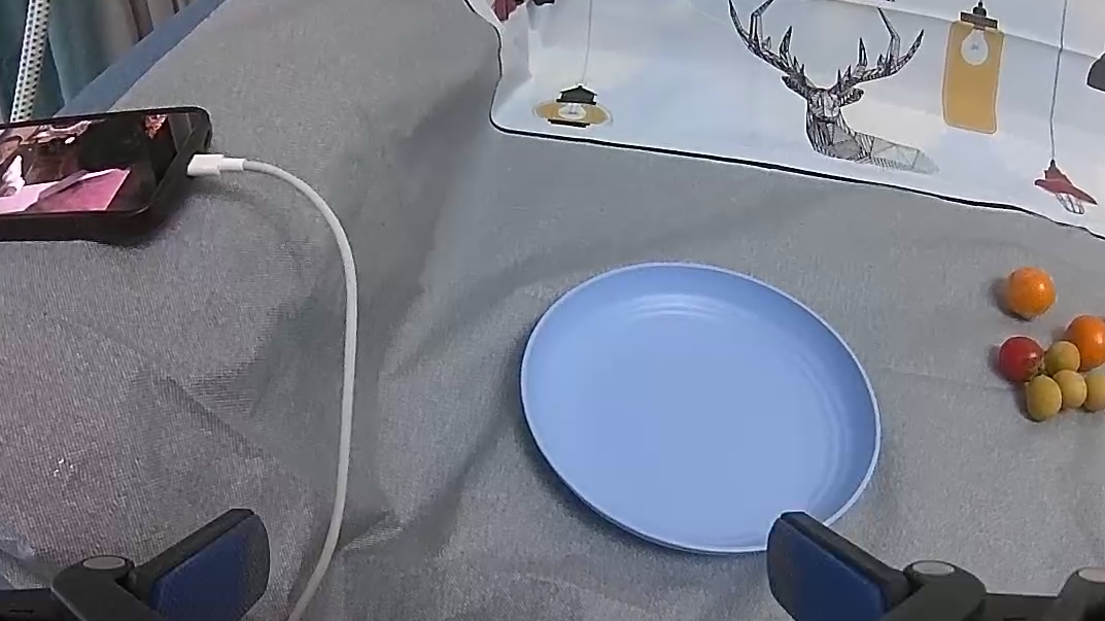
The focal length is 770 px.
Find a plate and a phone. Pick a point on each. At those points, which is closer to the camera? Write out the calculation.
Plate: pixel (700, 405), depth ≈ 40.9 cm
Phone: pixel (50, 175), depth ≈ 26.5 cm
Comparison: 26.5 < 40.9
Answer: phone
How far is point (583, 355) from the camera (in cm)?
42.4
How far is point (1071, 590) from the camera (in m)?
0.080
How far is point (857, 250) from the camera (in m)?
0.516
